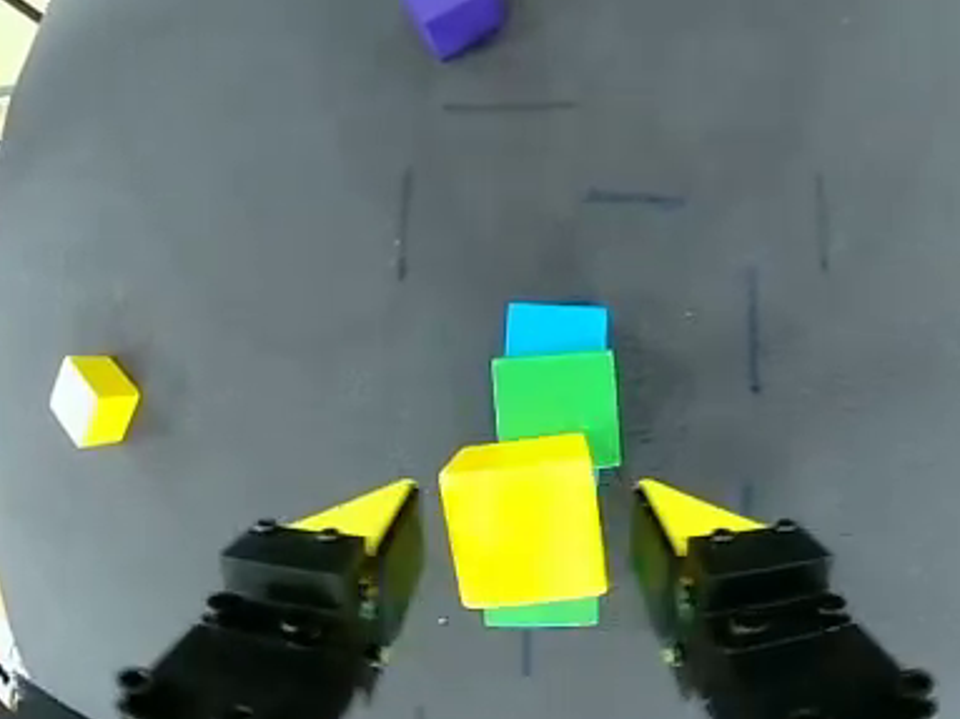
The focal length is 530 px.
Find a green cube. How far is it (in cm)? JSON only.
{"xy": [560, 392], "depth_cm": 12.8}
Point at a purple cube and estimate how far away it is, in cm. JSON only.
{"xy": [454, 1], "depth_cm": 17.1}
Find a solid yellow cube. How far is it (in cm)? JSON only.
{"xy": [520, 497], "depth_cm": 9.7}
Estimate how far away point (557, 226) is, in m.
0.192
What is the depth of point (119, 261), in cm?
19.5
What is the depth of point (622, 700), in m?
0.173
